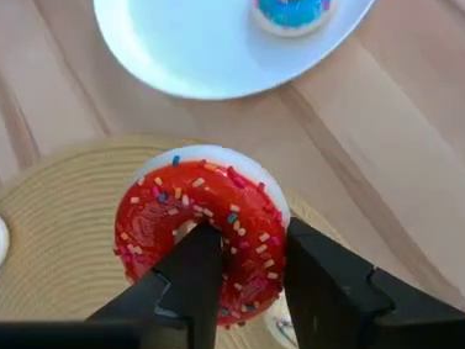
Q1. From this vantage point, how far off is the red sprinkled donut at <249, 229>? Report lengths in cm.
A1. ~9 centimeters

